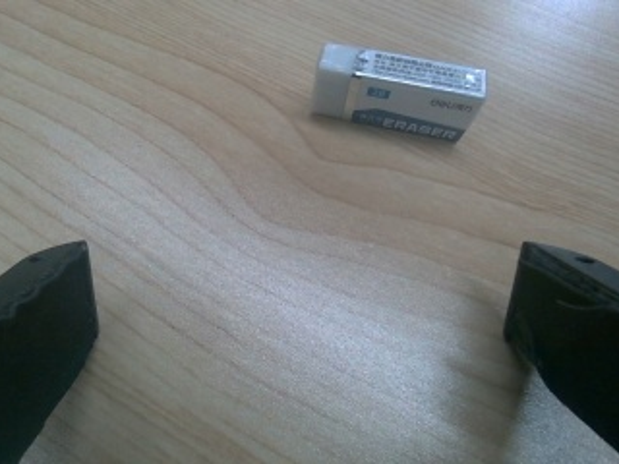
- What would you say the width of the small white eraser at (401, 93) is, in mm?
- 20mm
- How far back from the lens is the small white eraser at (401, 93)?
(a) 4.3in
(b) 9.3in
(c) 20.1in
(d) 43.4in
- (a)
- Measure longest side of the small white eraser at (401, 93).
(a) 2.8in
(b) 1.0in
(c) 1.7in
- (c)
